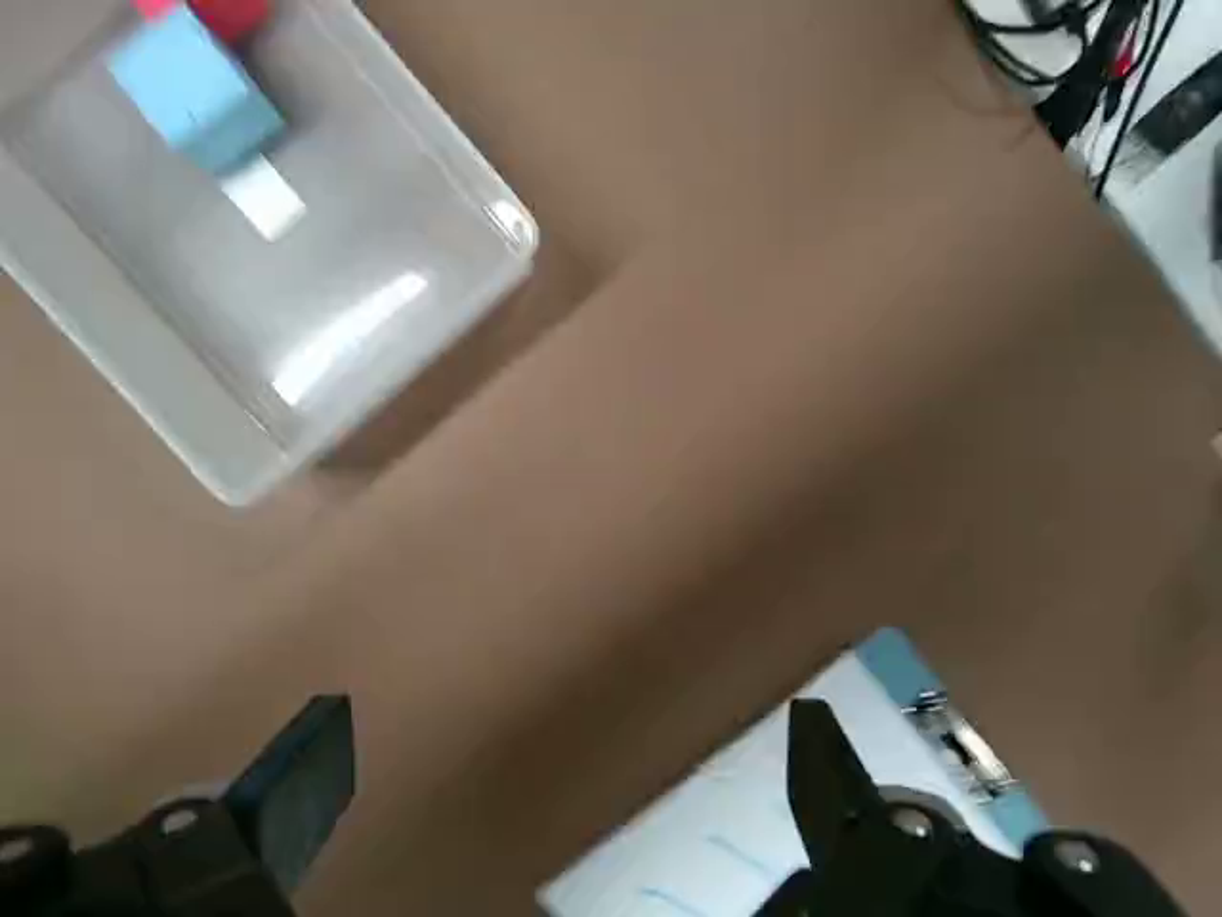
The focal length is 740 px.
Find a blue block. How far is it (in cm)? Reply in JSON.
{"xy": [197, 96], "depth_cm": 44.0}
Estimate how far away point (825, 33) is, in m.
0.505
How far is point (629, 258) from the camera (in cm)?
51.6
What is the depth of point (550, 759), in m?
0.552
